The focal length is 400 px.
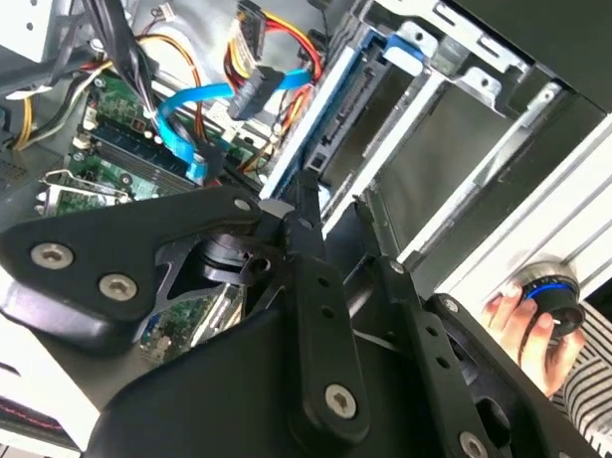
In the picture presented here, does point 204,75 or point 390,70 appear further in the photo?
point 204,75

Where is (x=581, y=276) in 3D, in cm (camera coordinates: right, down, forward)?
(30.0, 5.2, 42.9)

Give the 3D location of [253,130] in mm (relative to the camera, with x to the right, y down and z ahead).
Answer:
(-46, -85, 341)

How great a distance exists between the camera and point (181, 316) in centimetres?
44.3

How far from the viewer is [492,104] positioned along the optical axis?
17.9 cm

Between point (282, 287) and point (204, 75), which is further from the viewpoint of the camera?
point (204, 75)

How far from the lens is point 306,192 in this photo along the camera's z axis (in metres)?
0.14

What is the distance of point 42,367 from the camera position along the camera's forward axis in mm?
62

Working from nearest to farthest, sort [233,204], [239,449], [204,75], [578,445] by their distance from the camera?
[239,449] → [578,445] → [233,204] → [204,75]

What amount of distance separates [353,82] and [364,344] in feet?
0.44

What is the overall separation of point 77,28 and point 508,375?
0.894 feet

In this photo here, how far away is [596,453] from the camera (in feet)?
0.27

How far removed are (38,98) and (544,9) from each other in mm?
358

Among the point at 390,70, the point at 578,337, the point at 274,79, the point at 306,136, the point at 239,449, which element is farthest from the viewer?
the point at 578,337

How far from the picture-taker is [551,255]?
0.41 metres

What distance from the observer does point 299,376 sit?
65mm

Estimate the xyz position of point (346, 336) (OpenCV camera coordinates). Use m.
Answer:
(0.008, 0.021, 0.078)

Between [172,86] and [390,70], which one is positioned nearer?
[390,70]

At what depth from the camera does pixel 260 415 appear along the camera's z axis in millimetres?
61

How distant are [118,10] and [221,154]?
9.9 centimetres

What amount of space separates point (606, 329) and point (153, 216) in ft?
2.71

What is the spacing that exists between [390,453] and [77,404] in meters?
0.05

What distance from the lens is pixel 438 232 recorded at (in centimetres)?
19.9
